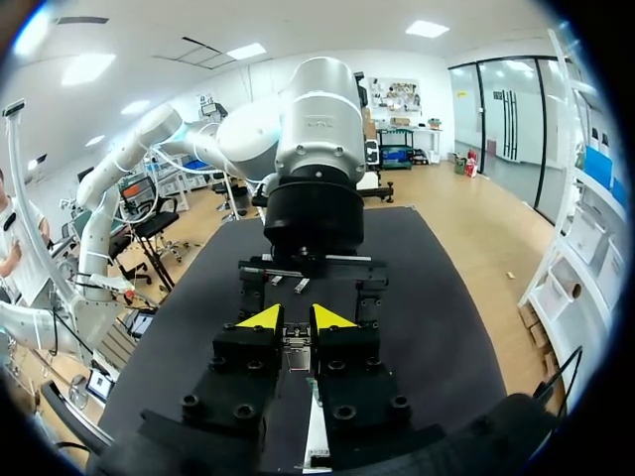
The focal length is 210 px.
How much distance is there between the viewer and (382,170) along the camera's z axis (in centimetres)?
335.4

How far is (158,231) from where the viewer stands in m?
1.58

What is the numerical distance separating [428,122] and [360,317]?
4369mm

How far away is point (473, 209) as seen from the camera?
1834 millimetres

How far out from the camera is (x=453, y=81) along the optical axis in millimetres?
2533

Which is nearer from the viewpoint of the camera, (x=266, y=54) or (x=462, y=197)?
(x=462, y=197)

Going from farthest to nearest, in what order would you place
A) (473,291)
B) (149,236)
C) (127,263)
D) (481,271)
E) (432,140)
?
(432,140), (127,263), (149,236), (481,271), (473,291)

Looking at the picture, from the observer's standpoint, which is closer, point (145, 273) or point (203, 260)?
point (203, 260)

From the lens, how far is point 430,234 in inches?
19.06

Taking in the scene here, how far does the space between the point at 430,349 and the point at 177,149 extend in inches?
26.77

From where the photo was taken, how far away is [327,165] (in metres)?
0.18

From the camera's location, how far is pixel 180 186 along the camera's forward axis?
336.4 cm

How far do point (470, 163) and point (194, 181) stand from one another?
5.56 meters

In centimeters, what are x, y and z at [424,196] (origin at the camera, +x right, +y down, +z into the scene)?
(148.0, -42.4, 226.9)

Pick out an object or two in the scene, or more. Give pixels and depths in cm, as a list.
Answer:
- module [296, 353]: 10.2 cm

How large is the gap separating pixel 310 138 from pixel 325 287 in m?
0.30

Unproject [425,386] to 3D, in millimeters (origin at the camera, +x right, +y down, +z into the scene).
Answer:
(167, 215, 193)

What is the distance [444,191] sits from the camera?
232.7 centimetres
